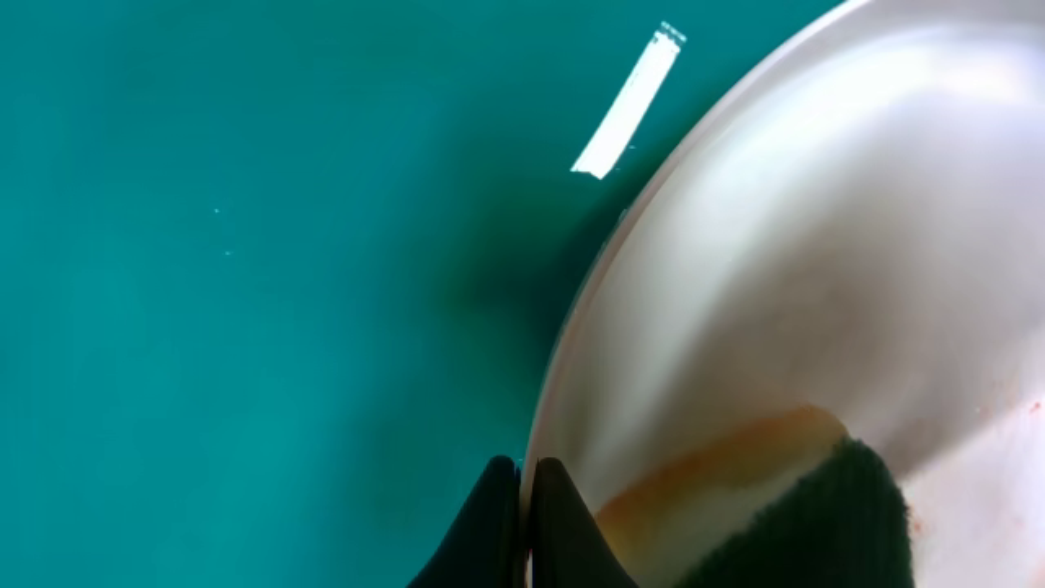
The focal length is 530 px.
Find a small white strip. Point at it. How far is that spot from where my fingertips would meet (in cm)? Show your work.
Where the fingertips would meet: pixel (519, 483), depth ~ 9.5 cm
Small white strip: pixel (626, 103), depth ~ 13.3 cm
Forward = object depth - fingertip depth = 13.3 - 9.5 = 3.8 cm
Right of the fingertips ~ 2.6 cm
Down from the fingertips ~ -8.2 cm
Distance = sqrt(forward**2 + right**2 + down**2) = sqrt(3.8**2 + 2.6**2 + (-8.2)**2) = 9.4 cm
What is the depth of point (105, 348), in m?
0.149
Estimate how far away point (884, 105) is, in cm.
10.9
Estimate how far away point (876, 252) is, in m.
0.118
